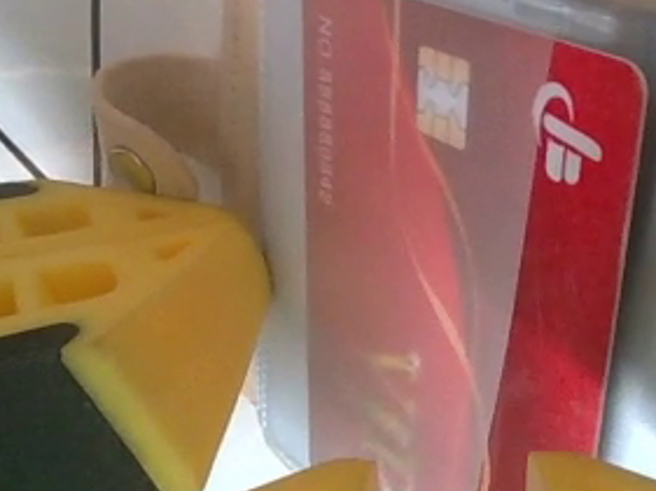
The scene depth at the red card located at column 470, row 295 is 4.5 in.
The offset in depth of the spot at column 138, row 64 relative to the spot at column 278, row 485 is 3.5 in.
The range from the camera to the spot at column 344, row 12 is 4.6 in.
